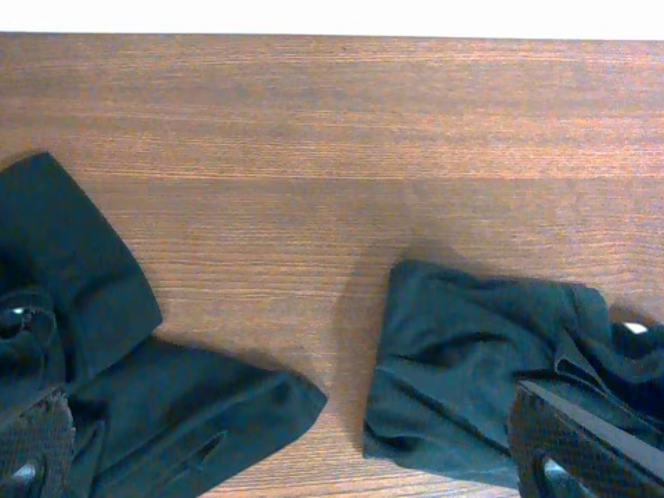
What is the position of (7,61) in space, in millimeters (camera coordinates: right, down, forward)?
(-296, -172, 383)

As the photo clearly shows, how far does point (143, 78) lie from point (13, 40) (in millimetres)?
127

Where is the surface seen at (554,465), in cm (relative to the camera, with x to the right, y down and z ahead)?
(4.0, 3.9, 8.4)

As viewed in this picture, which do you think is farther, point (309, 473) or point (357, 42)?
point (357, 42)

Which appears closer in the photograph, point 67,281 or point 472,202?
point 67,281

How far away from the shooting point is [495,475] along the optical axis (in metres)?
0.349

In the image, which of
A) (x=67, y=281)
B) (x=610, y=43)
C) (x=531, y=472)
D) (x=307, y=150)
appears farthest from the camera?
(x=610, y=43)

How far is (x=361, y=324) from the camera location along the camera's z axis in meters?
0.371

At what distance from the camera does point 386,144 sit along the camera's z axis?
413 mm

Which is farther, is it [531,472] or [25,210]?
[25,210]

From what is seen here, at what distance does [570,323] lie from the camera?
14.90 inches

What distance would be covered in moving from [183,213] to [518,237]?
292 mm

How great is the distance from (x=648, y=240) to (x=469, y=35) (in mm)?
251

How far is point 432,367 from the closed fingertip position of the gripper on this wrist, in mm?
264

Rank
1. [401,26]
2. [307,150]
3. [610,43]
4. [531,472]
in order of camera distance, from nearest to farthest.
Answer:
[531,472] → [307,150] → [401,26] → [610,43]

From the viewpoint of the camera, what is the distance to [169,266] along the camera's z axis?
0.360 metres

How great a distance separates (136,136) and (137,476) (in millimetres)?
274

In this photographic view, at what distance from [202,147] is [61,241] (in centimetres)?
14.0

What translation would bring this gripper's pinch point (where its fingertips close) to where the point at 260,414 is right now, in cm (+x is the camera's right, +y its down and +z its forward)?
(-4.4, 9.0, 23.7)

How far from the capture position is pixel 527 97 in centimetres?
44.4

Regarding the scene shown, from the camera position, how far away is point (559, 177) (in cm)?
42.9

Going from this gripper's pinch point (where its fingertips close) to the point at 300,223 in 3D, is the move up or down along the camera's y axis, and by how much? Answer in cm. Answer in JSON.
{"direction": "up", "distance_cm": 5.6}

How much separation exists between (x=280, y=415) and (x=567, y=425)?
28.5 cm

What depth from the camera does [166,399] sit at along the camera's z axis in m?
0.316

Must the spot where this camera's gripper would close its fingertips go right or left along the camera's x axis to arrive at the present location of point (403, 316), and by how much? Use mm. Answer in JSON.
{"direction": "right", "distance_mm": 64}

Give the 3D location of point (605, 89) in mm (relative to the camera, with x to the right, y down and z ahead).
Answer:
(265, -156, 458)

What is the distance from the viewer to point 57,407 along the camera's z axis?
8.5cm
